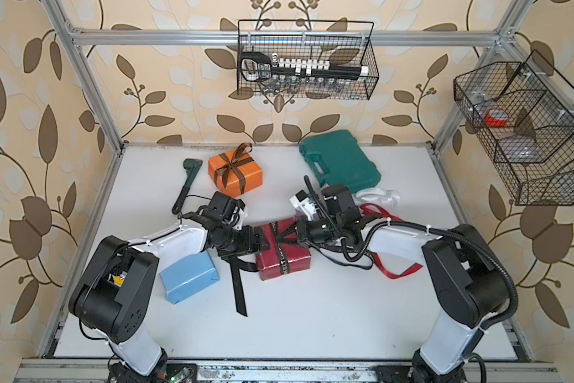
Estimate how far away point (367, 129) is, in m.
1.203
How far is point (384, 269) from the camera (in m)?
0.916
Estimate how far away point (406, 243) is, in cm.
58.3
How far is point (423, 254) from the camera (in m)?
0.520
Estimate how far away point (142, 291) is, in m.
0.474
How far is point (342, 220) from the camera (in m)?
0.754
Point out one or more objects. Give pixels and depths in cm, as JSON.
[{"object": "green plastic tool case", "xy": [336, 157], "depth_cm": 113.2}]
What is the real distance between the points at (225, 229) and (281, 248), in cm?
17.4
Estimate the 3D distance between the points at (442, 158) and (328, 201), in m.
0.714
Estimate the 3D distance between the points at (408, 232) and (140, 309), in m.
0.458
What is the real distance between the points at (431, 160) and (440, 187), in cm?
12.5
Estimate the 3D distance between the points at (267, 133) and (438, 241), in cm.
78.5
